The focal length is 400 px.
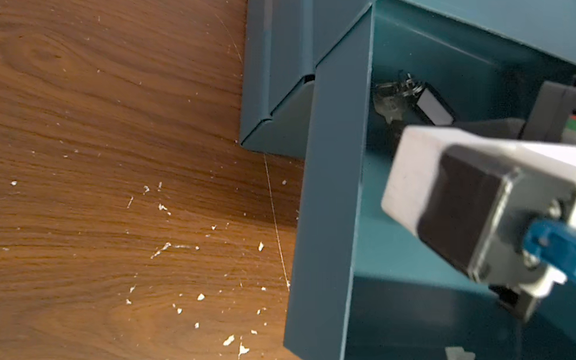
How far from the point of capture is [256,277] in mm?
354

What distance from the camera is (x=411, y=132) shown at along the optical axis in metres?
0.126

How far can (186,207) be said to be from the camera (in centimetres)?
34.1

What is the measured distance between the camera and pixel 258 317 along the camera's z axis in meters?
0.349

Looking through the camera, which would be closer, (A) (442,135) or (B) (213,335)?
(A) (442,135)

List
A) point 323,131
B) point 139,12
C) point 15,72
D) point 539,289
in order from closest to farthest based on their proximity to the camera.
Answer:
point 539,289 → point 323,131 → point 15,72 → point 139,12

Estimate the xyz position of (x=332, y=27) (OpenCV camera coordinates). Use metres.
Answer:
(0.024, -0.076, 0.207)

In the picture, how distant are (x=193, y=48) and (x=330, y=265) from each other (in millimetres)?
269

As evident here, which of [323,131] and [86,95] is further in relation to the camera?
[86,95]

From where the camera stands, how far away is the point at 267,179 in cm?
37.5

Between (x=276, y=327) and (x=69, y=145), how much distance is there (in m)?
0.219

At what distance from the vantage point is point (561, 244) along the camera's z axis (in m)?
0.096

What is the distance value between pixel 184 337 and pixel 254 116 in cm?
17.0

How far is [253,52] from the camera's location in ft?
1.145

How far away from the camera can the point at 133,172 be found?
1.079ft

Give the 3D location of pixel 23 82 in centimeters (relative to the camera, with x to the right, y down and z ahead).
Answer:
(-20.3, -7.1, 30.8)

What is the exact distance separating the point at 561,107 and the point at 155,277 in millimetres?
289

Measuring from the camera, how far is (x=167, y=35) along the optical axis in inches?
14.24

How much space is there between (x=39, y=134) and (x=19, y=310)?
0.385 feet

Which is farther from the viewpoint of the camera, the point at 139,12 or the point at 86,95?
the point at 139,12

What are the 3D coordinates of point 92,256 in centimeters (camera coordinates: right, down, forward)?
(-14.6, 5.2, 30.7)

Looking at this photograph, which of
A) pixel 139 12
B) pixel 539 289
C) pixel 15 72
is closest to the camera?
pixel 539 289

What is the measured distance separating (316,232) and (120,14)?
0.278 m
